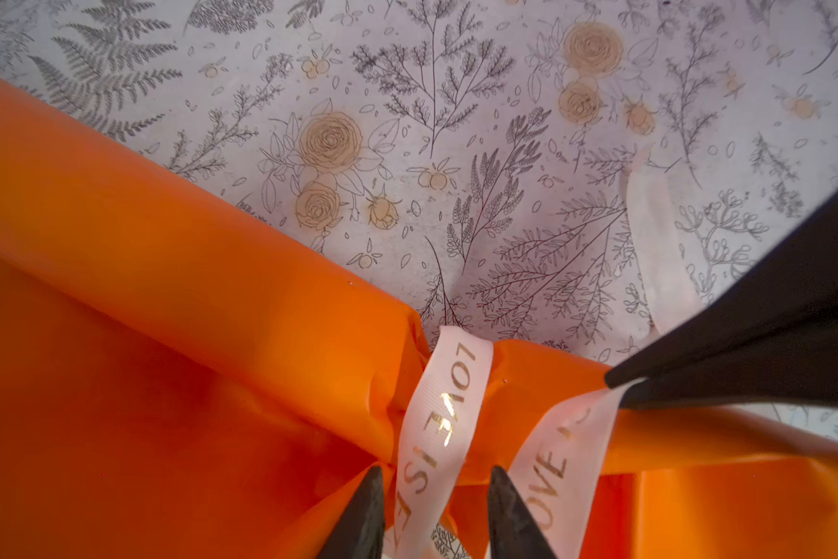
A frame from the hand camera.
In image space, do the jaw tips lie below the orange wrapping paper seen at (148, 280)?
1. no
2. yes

2.

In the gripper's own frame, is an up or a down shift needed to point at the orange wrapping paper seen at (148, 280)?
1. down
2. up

2.

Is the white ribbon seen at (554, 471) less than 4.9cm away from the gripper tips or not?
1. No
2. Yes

2.

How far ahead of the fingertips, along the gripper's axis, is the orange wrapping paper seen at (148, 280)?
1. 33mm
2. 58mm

1.

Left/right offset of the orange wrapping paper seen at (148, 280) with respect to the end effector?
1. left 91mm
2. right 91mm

1.

